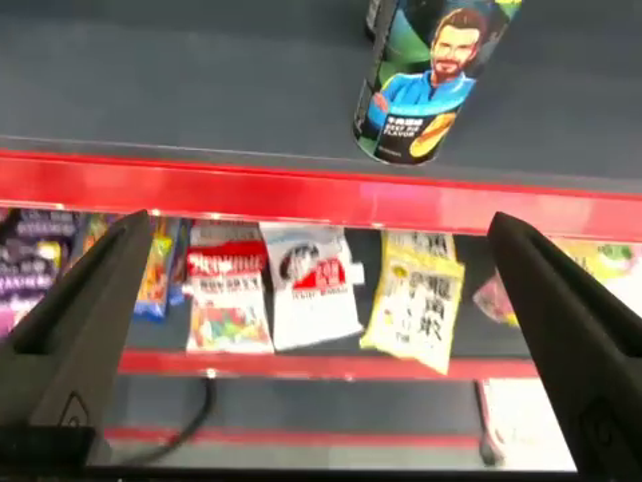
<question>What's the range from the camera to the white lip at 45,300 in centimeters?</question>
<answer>no white lip in this image</answer>
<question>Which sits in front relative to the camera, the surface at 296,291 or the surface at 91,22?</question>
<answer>the surface at 91,22</answer>
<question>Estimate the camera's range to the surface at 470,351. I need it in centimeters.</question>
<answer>72.7 cm</answer>
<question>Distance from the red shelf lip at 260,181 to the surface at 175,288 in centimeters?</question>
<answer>42.7 cm</answer>
